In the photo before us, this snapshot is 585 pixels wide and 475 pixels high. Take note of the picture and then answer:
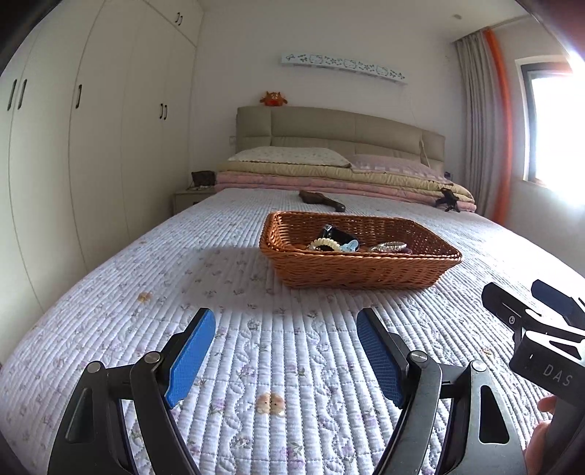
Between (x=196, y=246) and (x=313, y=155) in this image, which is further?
(x=313, y=155)

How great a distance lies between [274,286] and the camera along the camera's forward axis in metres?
0.290

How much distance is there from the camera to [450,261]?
241mm

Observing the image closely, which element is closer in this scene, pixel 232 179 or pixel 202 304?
pixel 202 304

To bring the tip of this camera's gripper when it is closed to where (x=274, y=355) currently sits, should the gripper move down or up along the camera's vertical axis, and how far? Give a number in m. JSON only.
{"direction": "down", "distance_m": 0.058}

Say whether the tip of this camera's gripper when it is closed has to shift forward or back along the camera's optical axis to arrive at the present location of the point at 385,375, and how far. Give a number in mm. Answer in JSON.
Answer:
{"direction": "back", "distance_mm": 59}

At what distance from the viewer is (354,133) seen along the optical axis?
1587 millimetres

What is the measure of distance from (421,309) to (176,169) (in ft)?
6.293

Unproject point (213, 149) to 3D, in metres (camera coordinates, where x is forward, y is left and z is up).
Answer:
(1.799, 0.661, 0.893)

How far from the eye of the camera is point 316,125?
1577 millimetres

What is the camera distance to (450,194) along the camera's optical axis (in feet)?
3.494

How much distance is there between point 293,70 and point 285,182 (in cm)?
124.7

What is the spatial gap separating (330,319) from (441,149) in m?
2.190

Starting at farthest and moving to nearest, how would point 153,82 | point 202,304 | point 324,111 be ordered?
1. point 324,111
2. point 153,82
3. point 202,304

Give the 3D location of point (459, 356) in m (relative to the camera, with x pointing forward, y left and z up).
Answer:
(0.164, -0.179, -0.110)

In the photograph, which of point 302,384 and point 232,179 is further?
point 232,179

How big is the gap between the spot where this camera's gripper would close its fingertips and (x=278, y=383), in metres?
0.075

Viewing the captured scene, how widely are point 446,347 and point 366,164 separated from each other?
123.0 cm

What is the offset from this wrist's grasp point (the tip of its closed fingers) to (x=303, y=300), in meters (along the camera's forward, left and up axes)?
(0.134, -0.019, -0.025)

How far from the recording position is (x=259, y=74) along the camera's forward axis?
152.5 cm

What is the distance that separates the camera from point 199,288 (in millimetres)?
271

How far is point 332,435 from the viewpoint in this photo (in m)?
0.112

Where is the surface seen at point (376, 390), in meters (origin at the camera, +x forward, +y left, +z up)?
(0.146, -0.072, -0.113)

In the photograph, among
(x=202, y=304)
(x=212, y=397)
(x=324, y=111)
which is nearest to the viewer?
(x=212, y=397)

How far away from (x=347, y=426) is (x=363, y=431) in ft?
0.044

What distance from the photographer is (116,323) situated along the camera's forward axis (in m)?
0.188

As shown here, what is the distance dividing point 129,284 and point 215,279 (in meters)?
0.132
